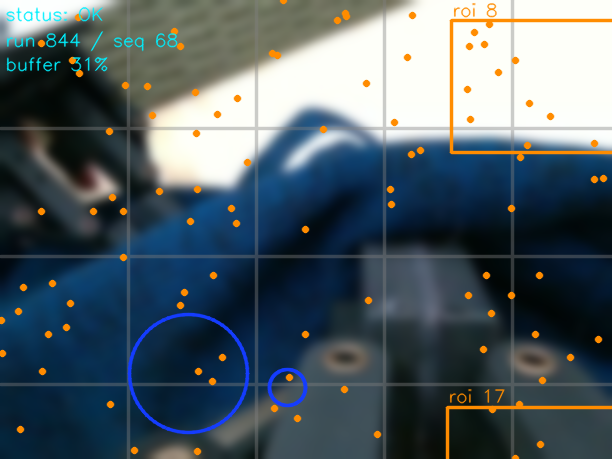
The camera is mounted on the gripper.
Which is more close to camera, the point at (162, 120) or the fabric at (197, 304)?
fabric at (197, 304)
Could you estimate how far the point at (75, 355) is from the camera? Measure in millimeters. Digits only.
96
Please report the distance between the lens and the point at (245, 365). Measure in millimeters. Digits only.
122
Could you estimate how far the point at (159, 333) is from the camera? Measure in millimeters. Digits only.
97
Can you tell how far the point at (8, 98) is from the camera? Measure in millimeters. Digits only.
210
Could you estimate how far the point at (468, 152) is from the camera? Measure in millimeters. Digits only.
103
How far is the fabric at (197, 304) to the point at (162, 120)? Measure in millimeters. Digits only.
283
